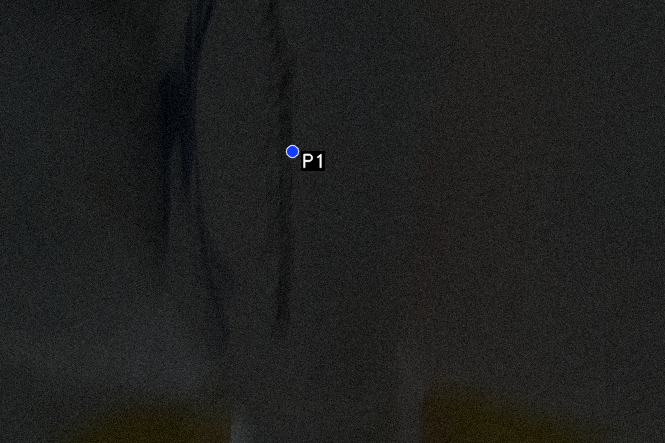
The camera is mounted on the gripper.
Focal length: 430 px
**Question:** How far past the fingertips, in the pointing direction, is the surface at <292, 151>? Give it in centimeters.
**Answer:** 5.9 centimetres or so.

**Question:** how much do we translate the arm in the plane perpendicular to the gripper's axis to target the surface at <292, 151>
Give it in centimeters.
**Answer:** 1.0 centimetres to the left and 4.3 centimetres up.

